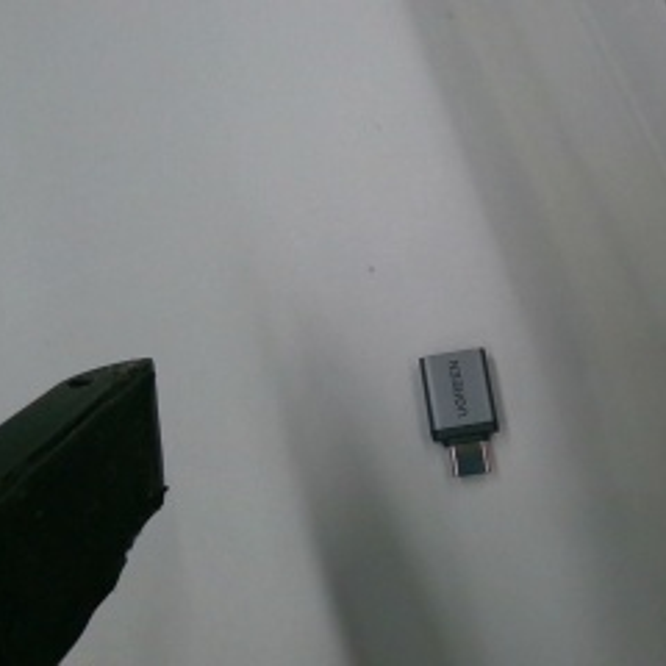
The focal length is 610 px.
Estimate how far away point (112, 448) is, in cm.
7.4
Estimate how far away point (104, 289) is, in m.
0.149
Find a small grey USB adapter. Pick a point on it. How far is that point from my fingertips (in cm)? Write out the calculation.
Where the fingertips would meet: at (440, 368), depth ≈ 11.2 cm
Small grey USB adapter: at (456, 381), depth ≈ 13.0 cm
Ahead = object depth - fingertip depth = 13.0 - 11.2 = 1.8 cm
Right of the fingertips ≈ 0.5 cm
Down from the fingertips ≈ 0.4 cm
Total distance = √(ahead² + right² + down²) = √(1.8² + 0.5² + 0.4²) = 1.9 cm
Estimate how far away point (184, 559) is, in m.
0.132
